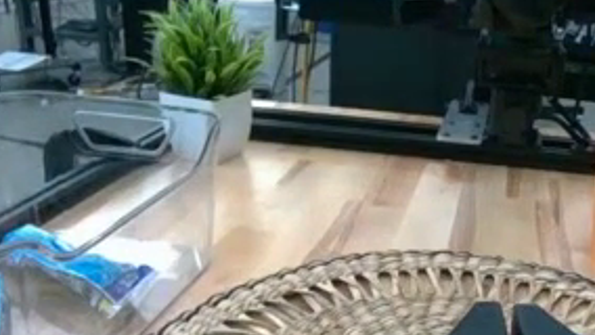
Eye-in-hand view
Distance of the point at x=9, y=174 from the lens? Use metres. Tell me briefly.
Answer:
The camera is 0.563 m from the point at x=9, y=174.
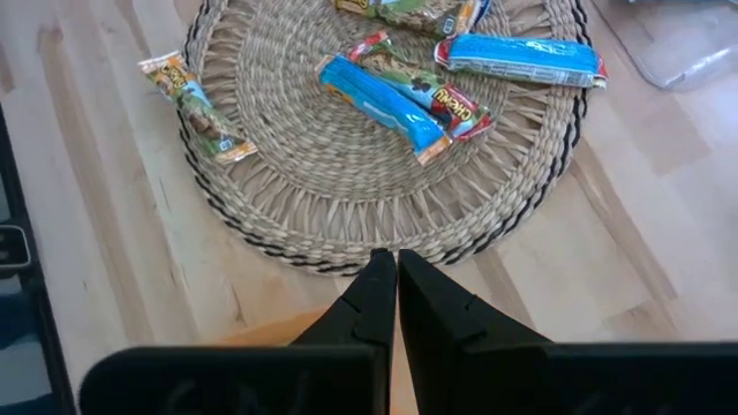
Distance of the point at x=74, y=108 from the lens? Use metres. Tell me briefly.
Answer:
The camera is 0.396 m from the point at x=74, y=108.
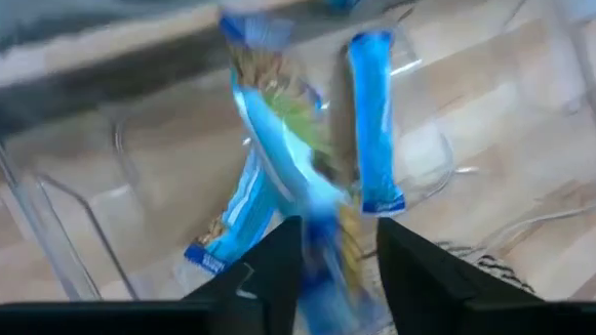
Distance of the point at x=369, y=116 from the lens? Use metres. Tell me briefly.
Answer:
The camera is 0.217 m from the point at x=369, y=116.
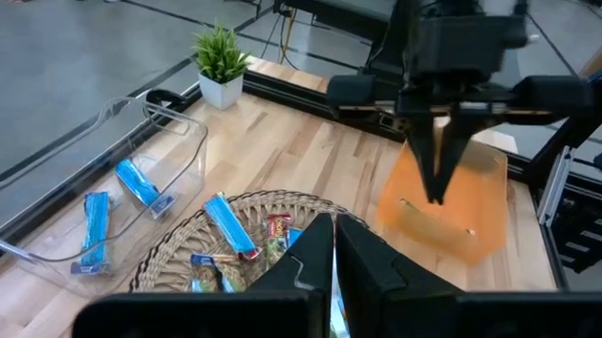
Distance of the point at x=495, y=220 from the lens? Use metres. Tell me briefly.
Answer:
The camera is 0.474 m from the point at x=495, y=220.
